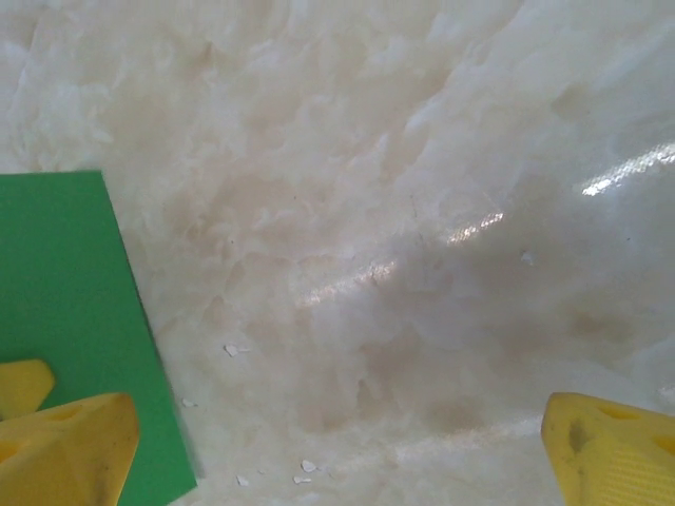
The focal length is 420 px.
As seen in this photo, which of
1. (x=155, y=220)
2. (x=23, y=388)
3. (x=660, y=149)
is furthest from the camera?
(x=155, y=220)

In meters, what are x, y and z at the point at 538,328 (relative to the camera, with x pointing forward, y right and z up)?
(0.163, 0.079, -0.028)

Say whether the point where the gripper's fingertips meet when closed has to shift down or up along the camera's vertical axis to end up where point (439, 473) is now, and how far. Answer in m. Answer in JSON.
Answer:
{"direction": "down", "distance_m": 0.063}

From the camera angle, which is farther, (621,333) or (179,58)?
(179,58)

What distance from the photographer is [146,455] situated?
23.1cm

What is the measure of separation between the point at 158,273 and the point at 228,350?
0.204 feet

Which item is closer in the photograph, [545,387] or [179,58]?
[545,387]

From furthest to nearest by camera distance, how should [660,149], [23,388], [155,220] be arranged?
1. [155,220]
2. [23,388]
3. [660,149]

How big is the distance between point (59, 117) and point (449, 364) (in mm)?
271

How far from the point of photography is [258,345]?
218 mm

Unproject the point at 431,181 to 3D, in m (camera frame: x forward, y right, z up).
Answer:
(0.172, 0.039, 0.031)

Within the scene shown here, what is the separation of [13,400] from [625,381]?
0.250 m

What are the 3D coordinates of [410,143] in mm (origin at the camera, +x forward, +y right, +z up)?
(174, 31, 48)

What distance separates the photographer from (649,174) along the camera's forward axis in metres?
0.143

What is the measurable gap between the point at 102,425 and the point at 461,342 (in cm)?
13.7

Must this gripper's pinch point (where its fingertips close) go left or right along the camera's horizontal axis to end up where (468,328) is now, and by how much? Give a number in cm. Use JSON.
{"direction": "right", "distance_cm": 5.4}

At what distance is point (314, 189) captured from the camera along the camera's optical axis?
19.4cm

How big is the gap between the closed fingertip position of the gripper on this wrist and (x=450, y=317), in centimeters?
9.6

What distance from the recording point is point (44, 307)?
211 millimetres

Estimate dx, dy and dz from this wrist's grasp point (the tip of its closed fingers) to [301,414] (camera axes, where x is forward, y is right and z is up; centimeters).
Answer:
(12.0, -2.0, -4.6)

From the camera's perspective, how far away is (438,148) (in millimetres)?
170

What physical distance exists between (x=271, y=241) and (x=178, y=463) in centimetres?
15.0

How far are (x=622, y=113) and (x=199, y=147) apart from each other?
187 millimetres

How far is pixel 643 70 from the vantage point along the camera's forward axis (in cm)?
14.0

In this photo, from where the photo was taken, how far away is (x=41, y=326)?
209 mm

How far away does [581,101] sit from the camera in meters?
0.148

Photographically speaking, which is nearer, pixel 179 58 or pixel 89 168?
pixel 179 58
